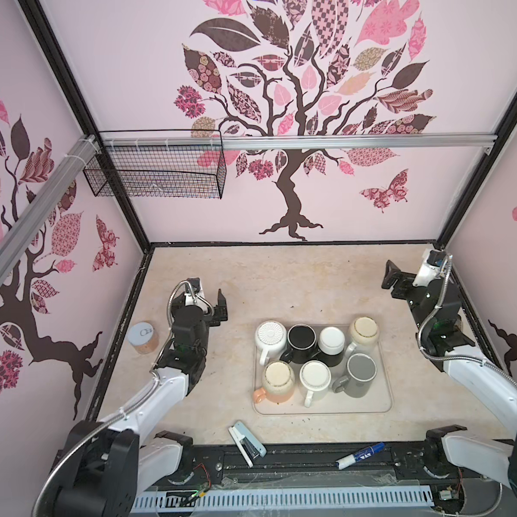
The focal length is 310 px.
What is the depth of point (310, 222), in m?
1.221
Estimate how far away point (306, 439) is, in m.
0.796
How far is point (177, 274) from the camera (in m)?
1.150
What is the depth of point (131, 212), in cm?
110.9
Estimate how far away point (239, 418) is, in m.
0.829
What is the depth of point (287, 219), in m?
1.206
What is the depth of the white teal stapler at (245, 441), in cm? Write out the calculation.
Real size ~ 10.0 cm
Edges: (232, 424), (258, 458)
Size in pixels = sqrt((258 - 232)**2 + (458 - 424)**2) = 43 px
Depth = focal length * real size / size in pixels = 310 * 10.0 / 43 = 72.1 cm
